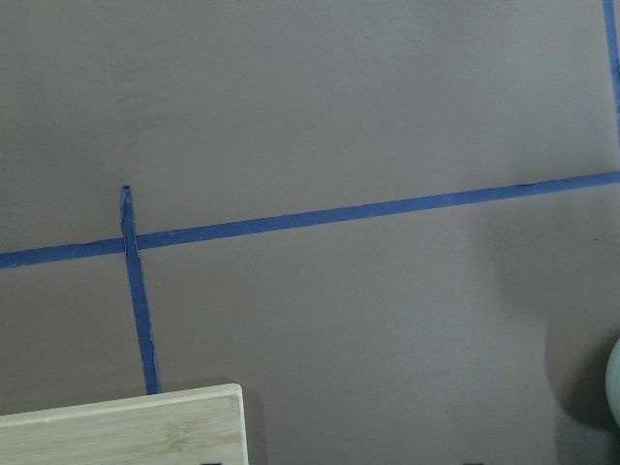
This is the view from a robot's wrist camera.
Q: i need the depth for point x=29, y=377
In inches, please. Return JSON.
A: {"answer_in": 11.7}
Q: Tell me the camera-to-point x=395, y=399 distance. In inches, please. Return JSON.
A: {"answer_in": 13.7}
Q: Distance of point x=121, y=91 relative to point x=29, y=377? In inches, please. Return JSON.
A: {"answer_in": 7.8}
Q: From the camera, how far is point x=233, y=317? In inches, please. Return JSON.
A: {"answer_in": 12.7}
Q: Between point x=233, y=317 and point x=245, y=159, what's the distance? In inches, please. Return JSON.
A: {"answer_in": 4.4}
